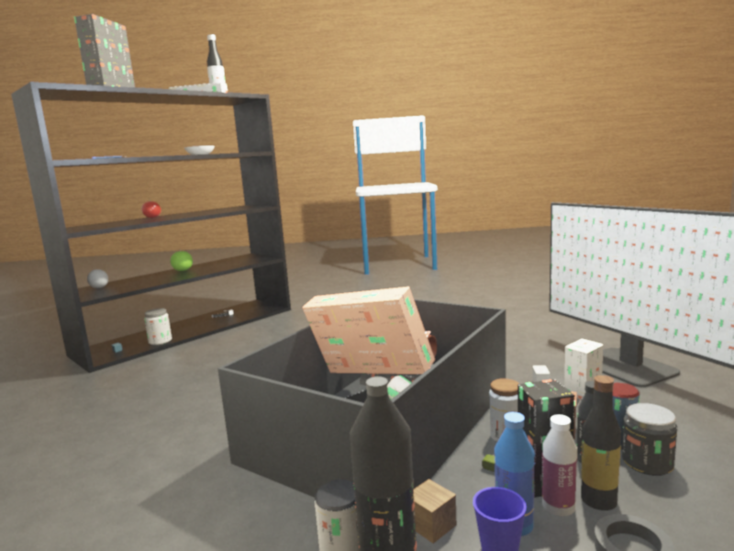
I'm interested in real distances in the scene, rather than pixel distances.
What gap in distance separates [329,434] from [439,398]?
237 millimetres

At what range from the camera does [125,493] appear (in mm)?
1004

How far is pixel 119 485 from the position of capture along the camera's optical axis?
1032 mm

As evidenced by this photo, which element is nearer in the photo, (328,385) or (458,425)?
(458,425)

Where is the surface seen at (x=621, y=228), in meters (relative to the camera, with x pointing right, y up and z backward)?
(0.688, 0.128, -1.359)

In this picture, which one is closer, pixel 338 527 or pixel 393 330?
pixel 338 527

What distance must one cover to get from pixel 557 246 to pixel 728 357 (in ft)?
1.816

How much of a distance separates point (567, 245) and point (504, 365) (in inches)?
18.52

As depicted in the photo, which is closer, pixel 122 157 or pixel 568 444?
pixel 568 444

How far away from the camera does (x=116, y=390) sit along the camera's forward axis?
1.492 meters

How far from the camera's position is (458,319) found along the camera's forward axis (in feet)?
4.486

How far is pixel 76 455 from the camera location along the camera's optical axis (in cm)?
115.7

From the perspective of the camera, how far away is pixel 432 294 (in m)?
2.304

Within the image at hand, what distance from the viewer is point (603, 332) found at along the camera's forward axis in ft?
5.547

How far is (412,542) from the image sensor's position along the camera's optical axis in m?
0.740

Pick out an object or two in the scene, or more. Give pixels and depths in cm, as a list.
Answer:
- box [582,365]: 123.4 cm
- bottle [601,449]: 84.6 cm
- monitor [646,282]: 131.7 cm

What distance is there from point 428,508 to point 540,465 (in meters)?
0.229

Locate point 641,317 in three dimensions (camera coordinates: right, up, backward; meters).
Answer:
(0.735, -0.112, -1.345)
